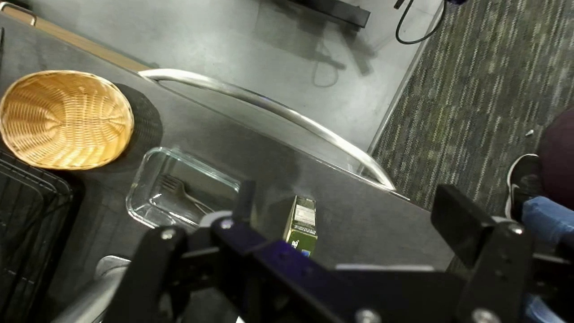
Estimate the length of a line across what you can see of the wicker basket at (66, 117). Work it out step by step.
True size ~ 16.0 cm
Opposite edges: (66, 71), (66, 169)
Size in the image = 169 - 71 = 98 px
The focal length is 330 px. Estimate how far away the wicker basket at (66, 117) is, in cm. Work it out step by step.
Distance from the camera = focal length * true size / size in the image = 330 * 16.0 / 98 = 53.9 cm
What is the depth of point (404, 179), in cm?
146.0
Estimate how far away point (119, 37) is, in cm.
146.3
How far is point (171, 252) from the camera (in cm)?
9.8
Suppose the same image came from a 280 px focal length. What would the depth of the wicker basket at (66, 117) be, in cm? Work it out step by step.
Distance from the camera = focal length * true size / size in the image = 280 * 16.0 / 98 = 45.7 cm
